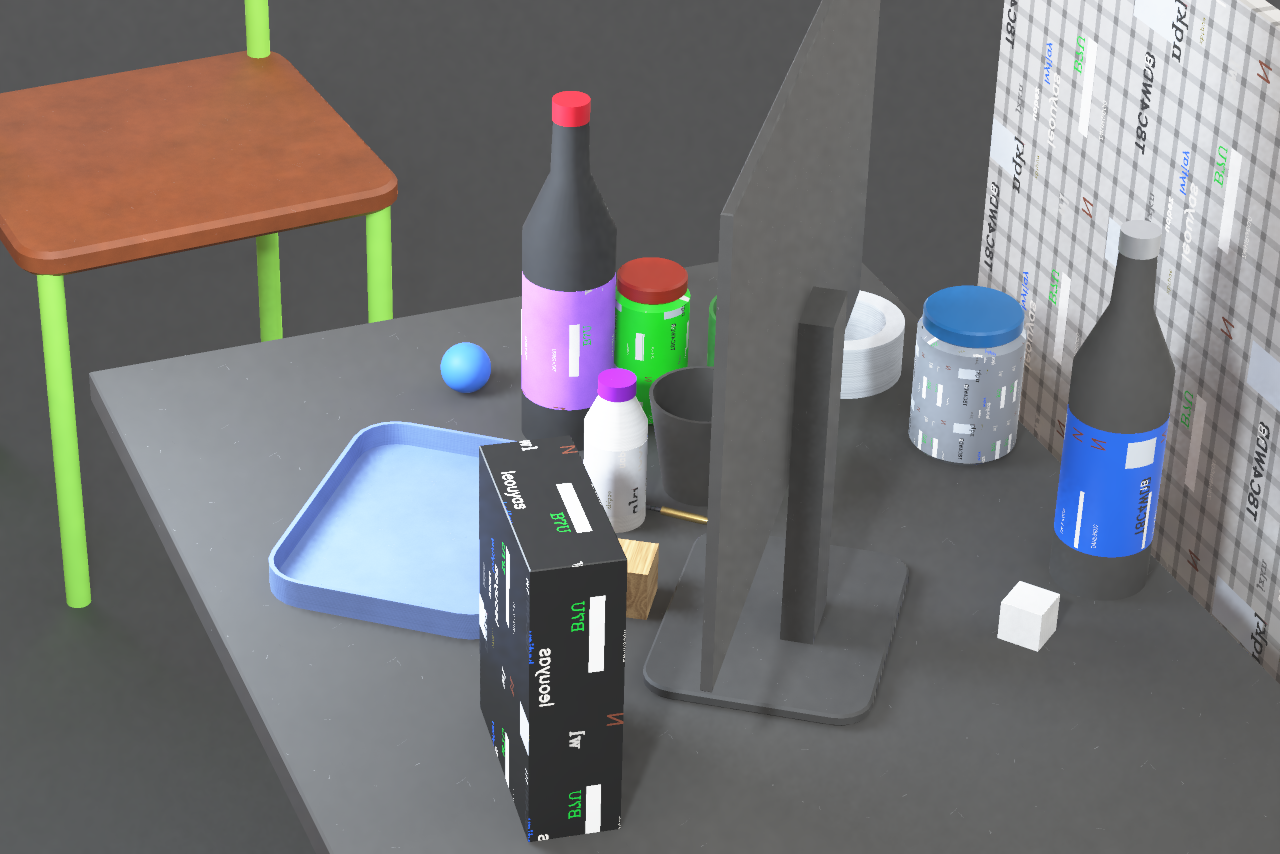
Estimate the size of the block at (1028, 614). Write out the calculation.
Physical span ≈ 4.5 cm
Endpoints: (1019, 644), (1038, 587)
Span in the image = √((1038 − 1019)² + (644 − 587)²) = 60 px
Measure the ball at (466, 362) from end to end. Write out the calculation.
Physical span ≈ 4.2 cm
Endpoints: (466, 342), (466, 392)
Span in the image = 392 − 342 = 50 px
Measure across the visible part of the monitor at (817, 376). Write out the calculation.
Physical span ≈ 54.3 cm
Endpoints: (760, 713), (878, 20)
Span in the image = √((878 − 760)² + (713 − 20)²) = 703 px
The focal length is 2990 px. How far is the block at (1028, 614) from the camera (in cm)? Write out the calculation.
Distance = focal length × physical span / span in the image = 2990 × 4.5 / 60 = 224.2 cm
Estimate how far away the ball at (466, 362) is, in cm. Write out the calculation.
Distance = focal length × physical span / span in the image = 2990 × 4.2 / 50 = 251.2 cm
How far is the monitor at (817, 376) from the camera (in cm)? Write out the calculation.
Distance = focal length × physical span / span in the image = 2990 × 54.3 / 703 = 230.9 cm
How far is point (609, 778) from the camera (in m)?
2.021
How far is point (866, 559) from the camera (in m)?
2.319
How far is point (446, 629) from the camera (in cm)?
223.2
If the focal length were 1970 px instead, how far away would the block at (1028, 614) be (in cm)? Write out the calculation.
Distance = focal length × physical span / span in the image = 1970 × 4.5 / 60 = 147.8 cm
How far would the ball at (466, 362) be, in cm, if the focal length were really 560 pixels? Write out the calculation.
Distance = focal length × physical span / span in the image = 560 × 4.2 / 50 = 47.0 cm
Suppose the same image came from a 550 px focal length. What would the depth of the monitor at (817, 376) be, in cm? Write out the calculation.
Distance = focal length × physical span / span in the image = 550 × 54.3 / 703 = 42.5 cm
